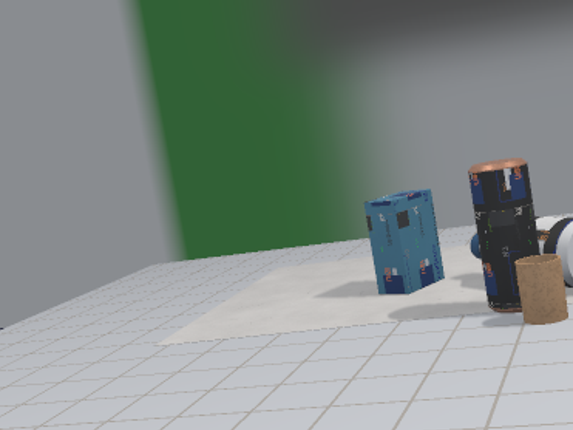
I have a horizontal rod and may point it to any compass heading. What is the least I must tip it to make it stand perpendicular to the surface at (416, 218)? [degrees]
0
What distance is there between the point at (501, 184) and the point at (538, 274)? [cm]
8.9
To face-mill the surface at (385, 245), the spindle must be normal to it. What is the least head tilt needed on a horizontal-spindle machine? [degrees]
0
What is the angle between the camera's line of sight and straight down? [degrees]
84
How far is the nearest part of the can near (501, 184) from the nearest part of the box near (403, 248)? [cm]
13.4
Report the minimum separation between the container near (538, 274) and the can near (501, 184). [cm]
1.3
